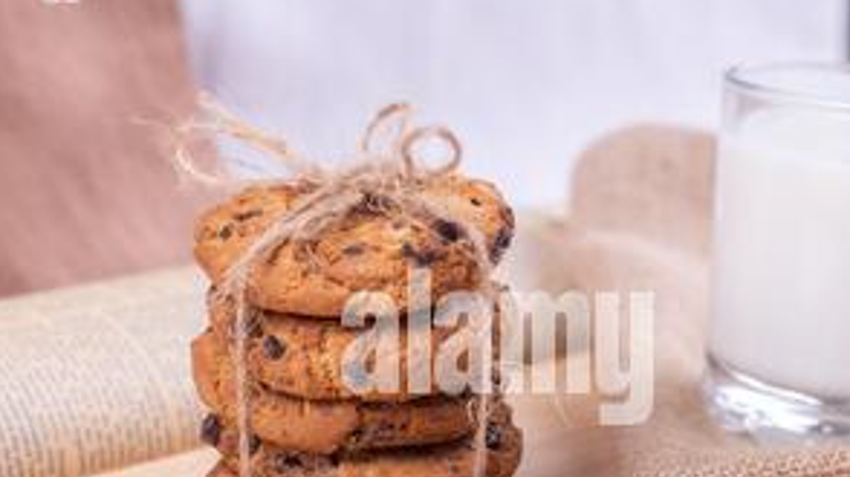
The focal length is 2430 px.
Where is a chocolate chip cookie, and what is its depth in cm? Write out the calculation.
Location: (357, 247)
Edge pixels: (198, 258), (513, 229)
Size in the image = √((513 − 198)² + (258 − 229)²) = 316 px
Physical size ≈ 6.6 cm
Distance from the camera = focal length × physical size ÷ size in the image = 2430 × 6.6 ÷ 316 = 50.8 cm
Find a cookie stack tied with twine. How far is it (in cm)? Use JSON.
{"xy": [322, 359], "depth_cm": 50.2}
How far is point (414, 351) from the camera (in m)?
0.502
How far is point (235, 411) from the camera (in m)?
0.517
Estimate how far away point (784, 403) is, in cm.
60.1
